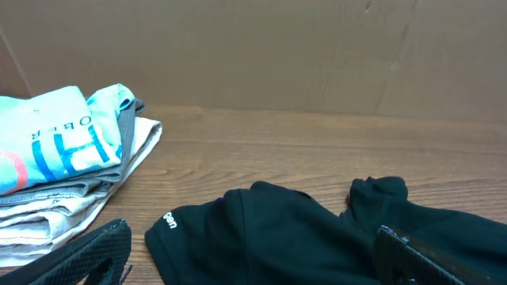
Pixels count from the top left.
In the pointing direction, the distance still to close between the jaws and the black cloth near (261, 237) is 0.09 meters.
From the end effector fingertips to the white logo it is 0.21 meters.
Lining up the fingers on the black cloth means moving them 0.01 meters right and 0.09 meters down.
